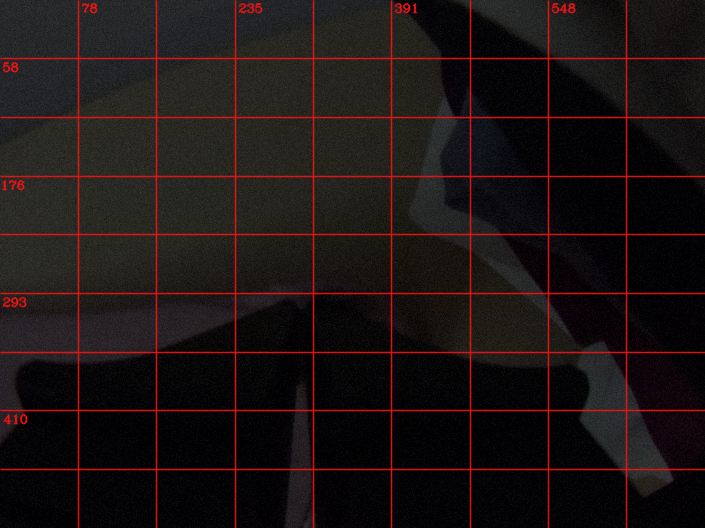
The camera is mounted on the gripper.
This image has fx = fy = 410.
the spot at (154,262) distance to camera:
194 mm.
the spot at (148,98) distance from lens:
201 mm.
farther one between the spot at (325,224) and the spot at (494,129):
The spot at (325,224).
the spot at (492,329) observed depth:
162 mm.
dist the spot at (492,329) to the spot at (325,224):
85 mm.
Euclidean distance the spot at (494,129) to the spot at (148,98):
206 mm.
